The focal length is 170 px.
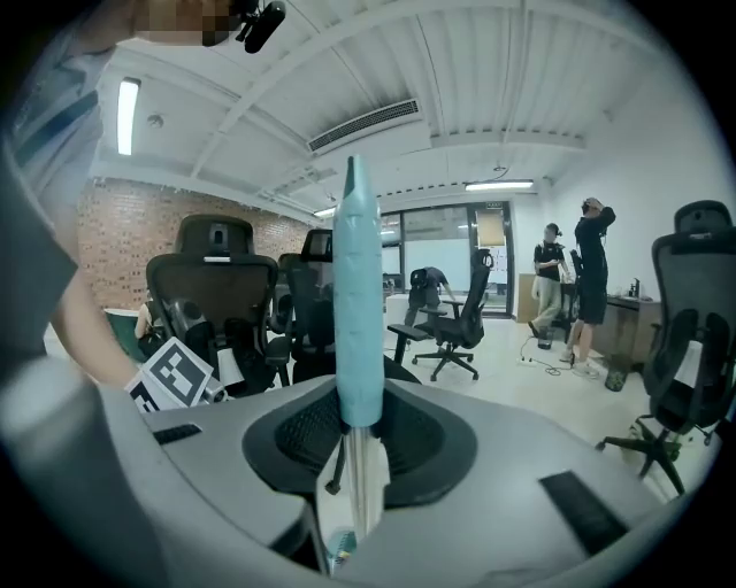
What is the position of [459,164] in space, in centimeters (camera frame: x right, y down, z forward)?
(172.1, -224.3, 244.1)

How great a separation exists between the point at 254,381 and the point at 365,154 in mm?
2674

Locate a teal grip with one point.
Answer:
(357, 302)

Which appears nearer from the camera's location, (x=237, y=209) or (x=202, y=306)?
(x=202, y=306)

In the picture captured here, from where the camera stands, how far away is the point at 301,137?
1891 millimetres

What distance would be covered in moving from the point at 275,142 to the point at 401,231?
3.31 metres

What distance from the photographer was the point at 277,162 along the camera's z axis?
232.2cm

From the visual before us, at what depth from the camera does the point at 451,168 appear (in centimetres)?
258.7

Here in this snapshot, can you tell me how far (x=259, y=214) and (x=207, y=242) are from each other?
3502mm

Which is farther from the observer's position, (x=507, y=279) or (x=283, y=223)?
(x=283, y=223)

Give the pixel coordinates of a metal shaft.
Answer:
(354,496)

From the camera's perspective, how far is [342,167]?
90.06 inches

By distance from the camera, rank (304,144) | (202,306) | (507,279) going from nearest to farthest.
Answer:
(202,306) → (304,144) → (507,279)

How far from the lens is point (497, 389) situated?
1104 mm

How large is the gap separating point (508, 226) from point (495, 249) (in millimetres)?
611

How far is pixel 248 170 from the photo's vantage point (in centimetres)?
236.0

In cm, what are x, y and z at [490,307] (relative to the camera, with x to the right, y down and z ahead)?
(288.4, 36.3, 338.7)

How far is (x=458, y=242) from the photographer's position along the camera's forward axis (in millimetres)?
3636

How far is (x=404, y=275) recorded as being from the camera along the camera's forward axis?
169.83 inches
